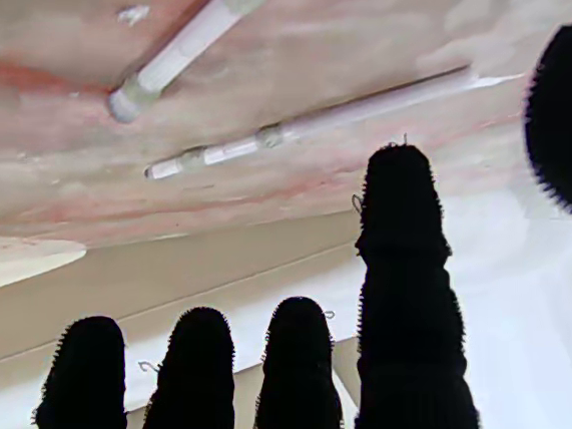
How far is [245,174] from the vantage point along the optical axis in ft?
1.14

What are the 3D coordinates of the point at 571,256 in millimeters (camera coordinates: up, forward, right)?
(-54, 707, 372)

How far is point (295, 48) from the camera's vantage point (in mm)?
180

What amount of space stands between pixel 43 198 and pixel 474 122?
0.832ft

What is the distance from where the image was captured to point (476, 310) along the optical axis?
0.64 m

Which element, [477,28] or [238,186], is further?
[238,186]

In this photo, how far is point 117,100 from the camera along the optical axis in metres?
0.18

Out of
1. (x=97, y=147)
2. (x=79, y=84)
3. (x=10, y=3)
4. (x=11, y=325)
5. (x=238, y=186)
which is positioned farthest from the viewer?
(x=11, y=325)

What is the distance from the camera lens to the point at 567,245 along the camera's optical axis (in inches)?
27.90

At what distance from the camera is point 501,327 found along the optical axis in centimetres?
63.8

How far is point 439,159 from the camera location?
0.41 metres

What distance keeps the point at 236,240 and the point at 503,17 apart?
407 mm

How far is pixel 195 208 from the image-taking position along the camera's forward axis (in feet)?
1.42

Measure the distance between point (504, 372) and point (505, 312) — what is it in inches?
2.76

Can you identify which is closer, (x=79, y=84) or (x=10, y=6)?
(x=10, y=6)

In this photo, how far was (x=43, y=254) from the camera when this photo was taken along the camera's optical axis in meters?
0.48

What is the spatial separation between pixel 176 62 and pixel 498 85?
0.560 feet

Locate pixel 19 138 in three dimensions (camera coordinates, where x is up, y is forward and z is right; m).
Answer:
(0.029, 0.212, -0.103)

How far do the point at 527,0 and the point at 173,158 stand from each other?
0.570ft

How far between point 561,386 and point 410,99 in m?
0.54

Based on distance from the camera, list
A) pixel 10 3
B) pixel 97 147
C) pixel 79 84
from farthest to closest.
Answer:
pixel 97 147
pixel 79 84
pixel 10 3

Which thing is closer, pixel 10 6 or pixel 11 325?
pixel 10 6

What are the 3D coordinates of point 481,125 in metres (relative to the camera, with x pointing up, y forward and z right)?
(0.055, 0.333, 0.120)
